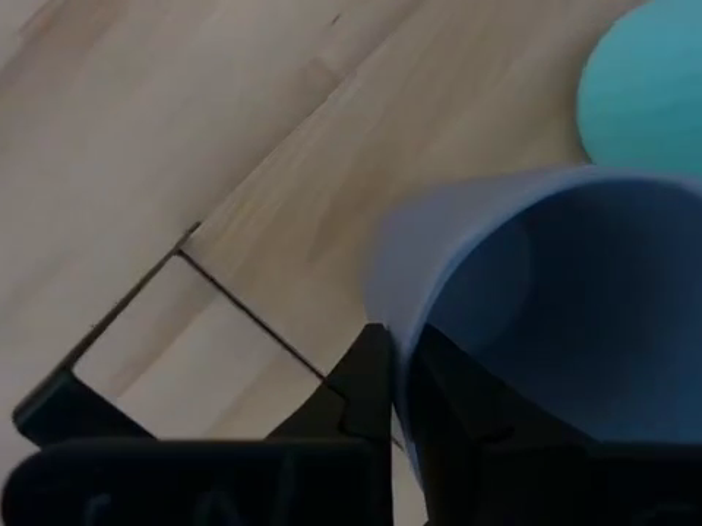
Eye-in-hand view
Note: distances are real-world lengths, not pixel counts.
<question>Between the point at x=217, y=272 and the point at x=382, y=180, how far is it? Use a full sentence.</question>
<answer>The estimated distance from the point at x=217, y=272 to the point at x=382, y=180 is 8.5 centimeters.</answer>
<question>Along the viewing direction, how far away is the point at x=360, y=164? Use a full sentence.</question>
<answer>Seen from the camera, the point at x=360, y=164 lies at a depth of 21.5 centimeters.</answer>
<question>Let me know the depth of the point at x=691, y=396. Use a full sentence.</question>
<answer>From where the picture was taken, the point at x=691, y=396 is about 12.1 centimeters away.</answer>
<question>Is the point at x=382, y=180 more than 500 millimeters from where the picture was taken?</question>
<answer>No</answer>
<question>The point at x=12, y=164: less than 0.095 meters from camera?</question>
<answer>No</answer>
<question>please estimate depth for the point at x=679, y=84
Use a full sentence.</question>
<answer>From where the picture was taken, the point at x=679, y=84 is about 16.9 centimeters away.</answer>
